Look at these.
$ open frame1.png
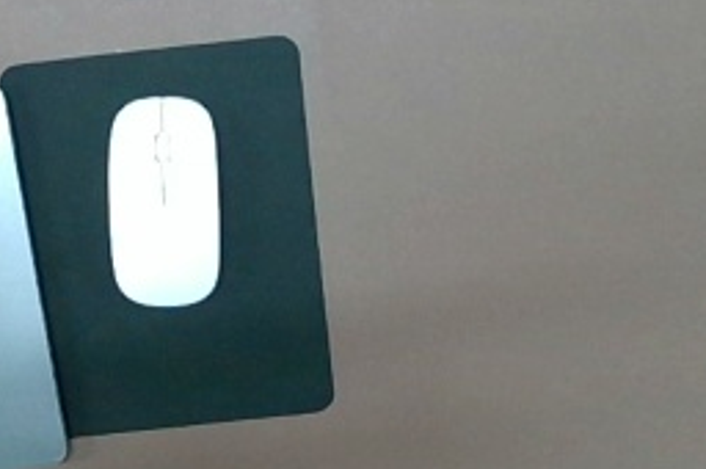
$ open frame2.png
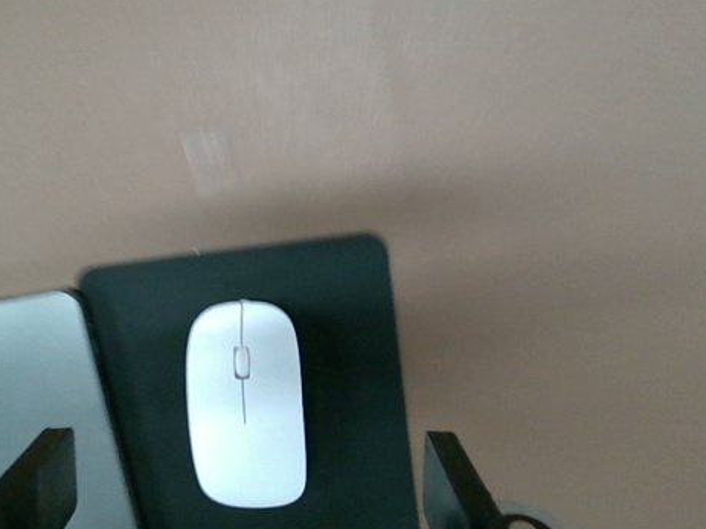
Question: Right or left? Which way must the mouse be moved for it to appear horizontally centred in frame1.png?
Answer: Right.

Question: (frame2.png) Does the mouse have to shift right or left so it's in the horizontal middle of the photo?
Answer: Right.

